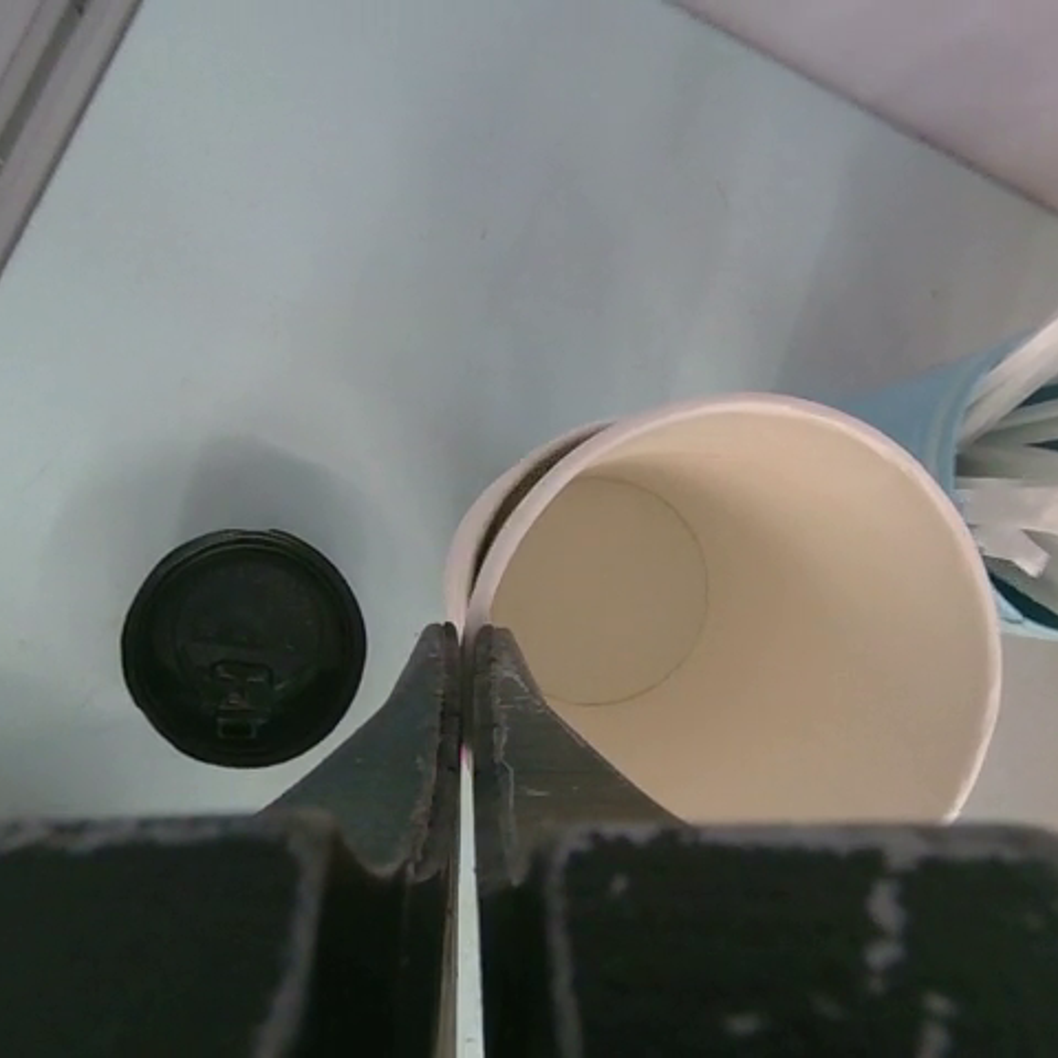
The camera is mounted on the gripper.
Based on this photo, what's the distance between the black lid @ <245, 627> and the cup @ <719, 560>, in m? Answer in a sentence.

The distance of the black lid @ <245, 627> from the cup @ <719, 560> is about 0.223 m.

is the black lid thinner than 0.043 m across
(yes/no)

No.

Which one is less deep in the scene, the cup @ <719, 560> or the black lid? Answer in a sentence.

Weighing the cup @ <719, 560> against the black lid for camera distance, the nearer is the cup.

